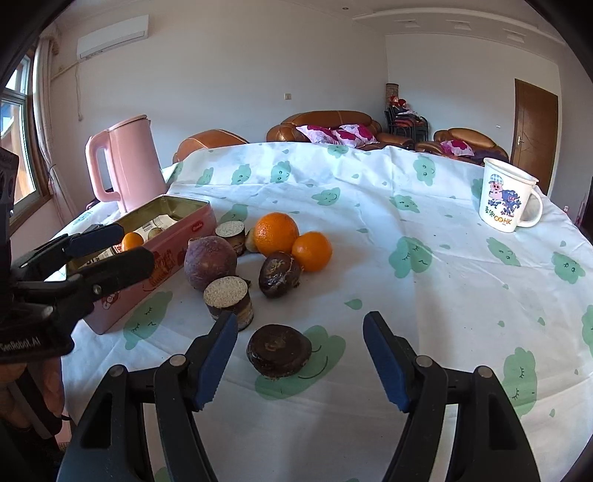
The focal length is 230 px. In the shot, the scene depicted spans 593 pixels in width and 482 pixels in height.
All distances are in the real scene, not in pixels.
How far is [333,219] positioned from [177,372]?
0.255m

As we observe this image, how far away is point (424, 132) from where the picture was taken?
3214 millimetres

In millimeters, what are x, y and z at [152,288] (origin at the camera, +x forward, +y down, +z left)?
(202, 35, 155)

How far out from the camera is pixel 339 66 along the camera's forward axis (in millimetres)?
2637

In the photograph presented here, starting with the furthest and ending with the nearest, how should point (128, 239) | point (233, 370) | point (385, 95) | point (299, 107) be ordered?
point (385, 95)
point (299, 107)
point (128, 239)
point (233, 370)

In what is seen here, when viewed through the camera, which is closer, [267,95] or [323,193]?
[323,193]

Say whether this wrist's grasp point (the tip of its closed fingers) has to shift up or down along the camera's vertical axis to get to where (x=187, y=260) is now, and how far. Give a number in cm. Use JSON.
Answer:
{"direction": "up", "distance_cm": 3.3}

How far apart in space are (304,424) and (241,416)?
0.123ft

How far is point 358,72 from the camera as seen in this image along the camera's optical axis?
287.6 cm

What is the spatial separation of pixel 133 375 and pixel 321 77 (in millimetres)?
3673

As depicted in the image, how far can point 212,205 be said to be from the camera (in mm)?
350

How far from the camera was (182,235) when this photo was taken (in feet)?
0.730

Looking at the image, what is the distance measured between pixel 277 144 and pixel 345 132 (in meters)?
2.559

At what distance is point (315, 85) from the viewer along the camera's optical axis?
2.596 meters

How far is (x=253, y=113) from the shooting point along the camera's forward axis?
232.5 cm

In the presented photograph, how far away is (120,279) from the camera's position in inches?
3.39

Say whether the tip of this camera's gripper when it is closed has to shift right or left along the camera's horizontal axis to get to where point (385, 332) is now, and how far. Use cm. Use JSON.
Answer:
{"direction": "right", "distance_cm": 3.7}

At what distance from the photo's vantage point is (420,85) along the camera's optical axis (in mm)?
2895

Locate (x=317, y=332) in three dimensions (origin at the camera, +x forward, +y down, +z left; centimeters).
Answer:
(15.7, 5.5, -1.3)

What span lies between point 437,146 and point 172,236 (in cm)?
364.3

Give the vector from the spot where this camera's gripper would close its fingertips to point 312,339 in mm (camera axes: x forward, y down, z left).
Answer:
(24, 23, -8)

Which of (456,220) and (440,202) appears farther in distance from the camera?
(440,202)

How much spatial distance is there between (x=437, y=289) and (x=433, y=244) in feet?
0.247

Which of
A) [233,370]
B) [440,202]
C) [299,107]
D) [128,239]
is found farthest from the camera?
[299,107]

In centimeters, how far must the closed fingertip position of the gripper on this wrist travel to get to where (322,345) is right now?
3.5

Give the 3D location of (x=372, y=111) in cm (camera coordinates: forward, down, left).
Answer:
(340.0, -264.1, -133.0)

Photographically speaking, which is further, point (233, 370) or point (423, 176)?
point (423, 176)
